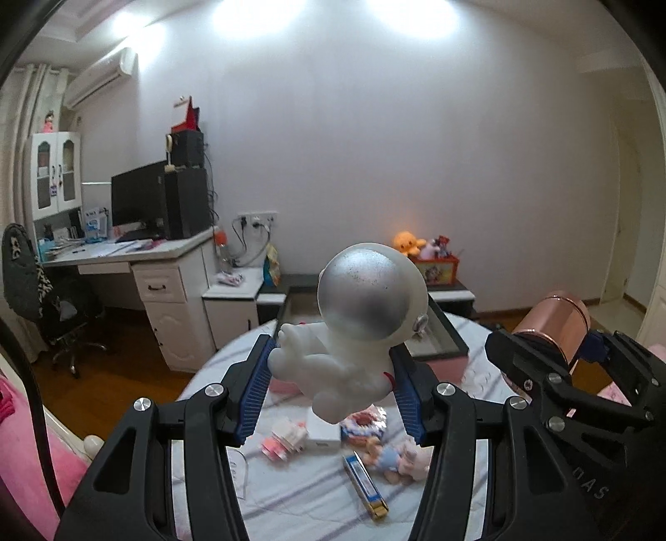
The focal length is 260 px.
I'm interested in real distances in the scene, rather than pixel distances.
pixel 217,259 distance from pixel 480,212 ... 5.4 ft.
pixel 376,398 distance from lens ... 0.3 ft.
est. distance pixel 455,117 to pixel 212,279 ... 5.7 ft.
pixel 217,259 camera range ... 4.6 ft.
Distance (pixel 376,398, pixel 463,307) ... 4.4 ft.
